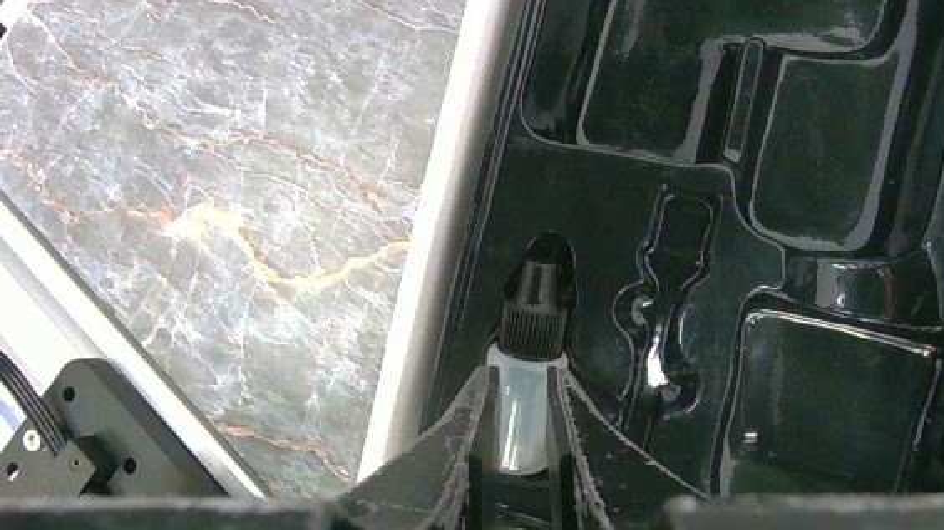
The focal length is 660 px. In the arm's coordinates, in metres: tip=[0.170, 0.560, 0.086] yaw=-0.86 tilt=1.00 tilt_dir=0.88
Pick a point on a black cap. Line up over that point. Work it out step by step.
Black cap: at (533, 328)
Spot straight below the gripper: (537, 382)
Gap right in the picture: about -0.001 m
Gap up in the picture: about 0.014 m
Picture right, in the arm's axes = (cos(yaw), sin(yaw)) = (cos(-0.86), sin(-0.86)) = (0.652, -0.758)
Picture up, in the arm's axes = (-sin(yaw), cos(yaw)) = (0.758, 0.652)
Move = gap right * picture right + gap up * picture up = -0.001 * (0.652, -0.758) + 0.014 * (0.758, 0.652) = (0.010, 0.010) m
New position = tip + move = (0.170, 0.560) + (0.010, 0.010) = (0.180, 0.570) m
Distance to move = sqrt(0.010^2 + 0.010^2) = 0.014 m
Lined up already (within 0.02 m)? 0.014 < 0.02, so yes
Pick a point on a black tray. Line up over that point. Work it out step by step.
Black tray: at (837, 392)
Spot straight below the gripper: (537, 382)
Gap right in the picture: about 0.070 m
Gap up in the picture: about -0.003 m
Picture right, in the arm's axes = (cos(yaw), sin(yaw)) = (cos(-0.86), sin(-0.86)) = (0.652, -0.758)
Picture up, in the arm's axes = (-sin(yaw), cos(yaw)) = (0.758, 0.652)
Move = gap right * picture right + gap up * picture up = 0.070 * (0.652, -0.758) + (-0.003) * (0.758, 0.652) = (0.043, -0.055) m
New position = tip + move = (0.170, 0.560) + (0.043, -0.055) = (0.213, 0.505) m
Distance to move = sqrt(0.043^2 + (-0.055)^2) = 0.070 m
Lined up already (within 0.02 m)? 0.070 >= 0.02, so no
